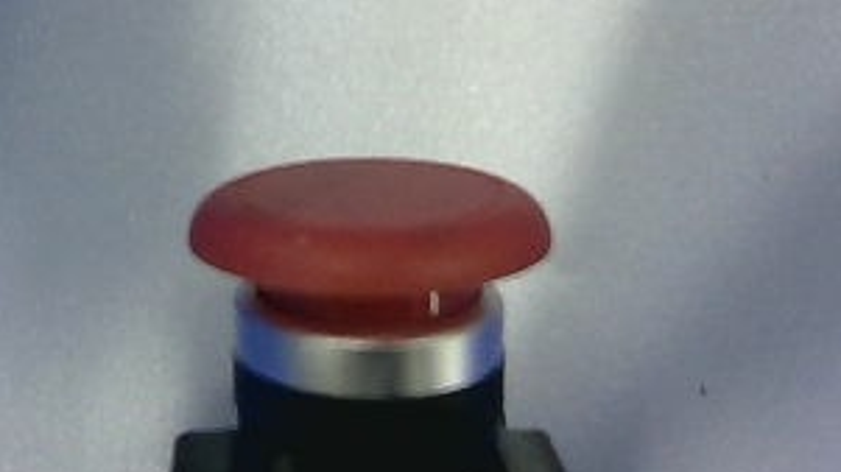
Looking at this photo, what's the depth of the red button? Answer: about 14.0 centimetres
Need to know how long the red button is before moving on. Answer: about 4.1 centimetres
